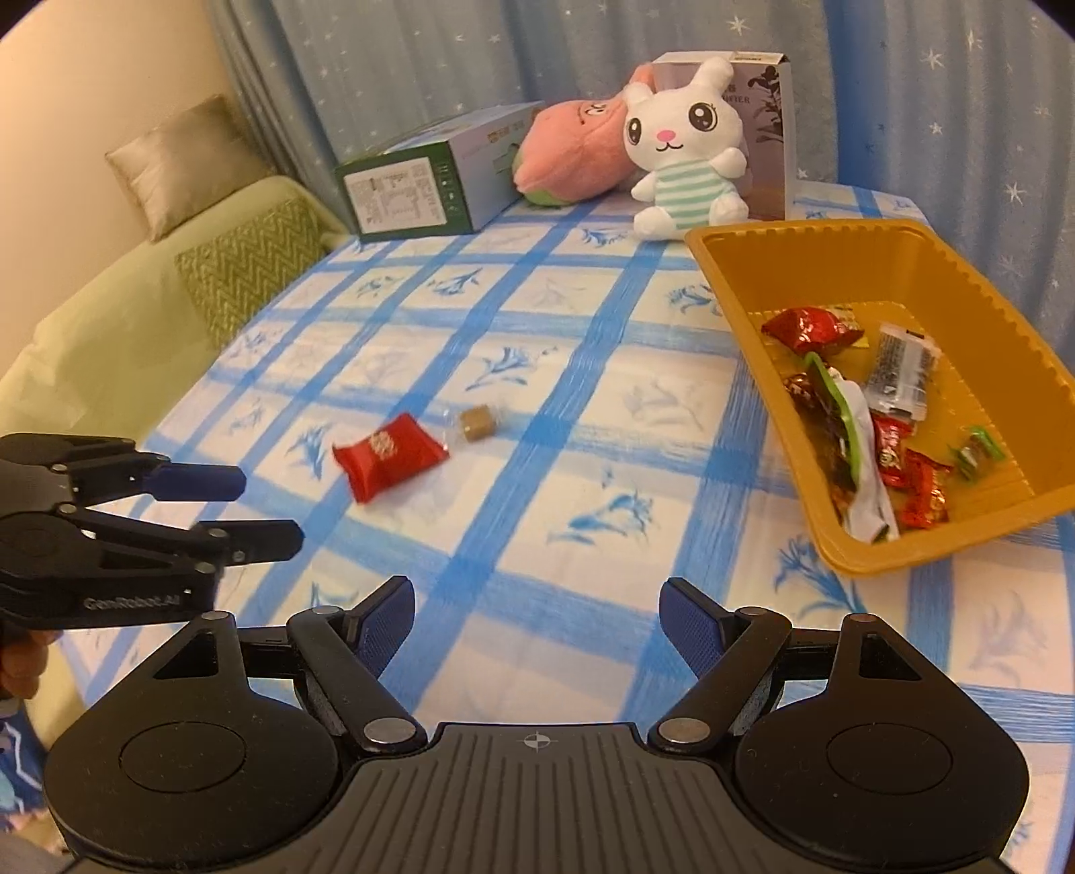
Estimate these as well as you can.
Give the true size of the red snack packet located at (x=401, y=450) along its longest axis. Reply in plain English.
It comes to about 6.0 cm.
what is distance of the orange tray to the camera
Reply in plain English.
The depth is 28.9 cm.
The red snack packet located at (x=401, y=450): how wide? Reply in plain English.
I'd put it at 3.6 cm.
